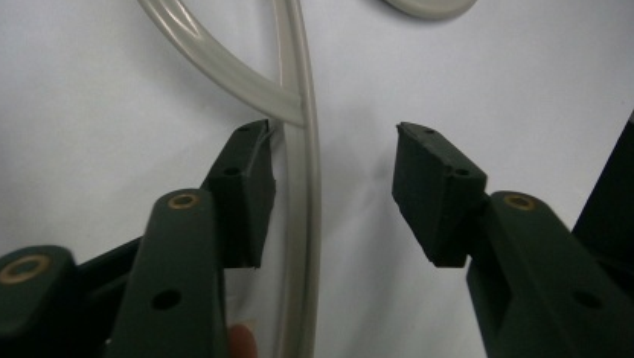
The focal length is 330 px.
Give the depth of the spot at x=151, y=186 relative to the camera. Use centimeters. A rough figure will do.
It's roughly 9 cm from the lens.
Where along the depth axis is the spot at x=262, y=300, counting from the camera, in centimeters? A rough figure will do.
9 cm.
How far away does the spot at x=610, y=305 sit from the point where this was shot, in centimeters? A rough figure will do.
About 4 cm.
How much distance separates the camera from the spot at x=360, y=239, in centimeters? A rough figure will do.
The spot at x=360, y=239 sits about 11 cm away.
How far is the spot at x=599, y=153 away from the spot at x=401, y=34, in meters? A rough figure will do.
approx 0.10 m
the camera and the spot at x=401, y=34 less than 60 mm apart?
nope
